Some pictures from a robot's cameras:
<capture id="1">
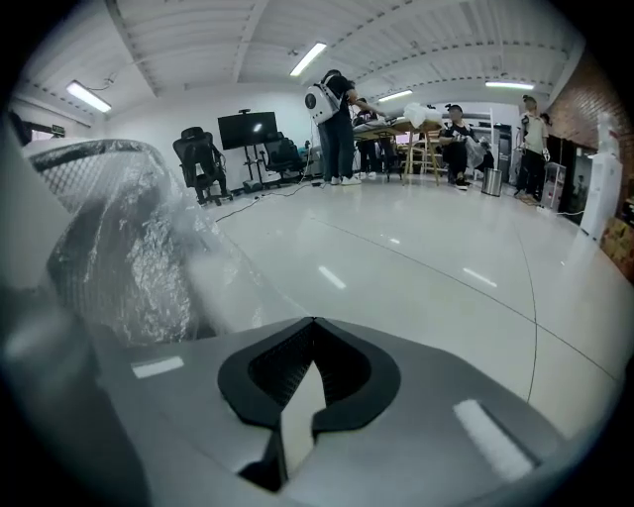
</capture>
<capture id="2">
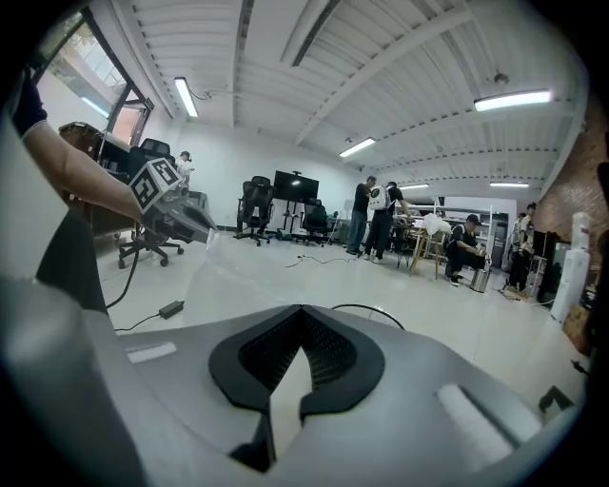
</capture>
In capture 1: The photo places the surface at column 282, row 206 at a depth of 3.5 ft.
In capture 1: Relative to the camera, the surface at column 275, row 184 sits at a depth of 11.0 ft.
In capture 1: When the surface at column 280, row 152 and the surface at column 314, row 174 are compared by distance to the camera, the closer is the surface at column 280, row 152.
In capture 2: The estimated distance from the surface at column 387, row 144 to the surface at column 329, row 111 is 5.8 ft.
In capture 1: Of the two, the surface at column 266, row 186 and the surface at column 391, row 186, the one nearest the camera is the surface at column 391, row 186.
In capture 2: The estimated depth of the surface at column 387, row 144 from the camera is 10.1 ft.
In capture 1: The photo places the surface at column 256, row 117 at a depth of 8.1 ft.
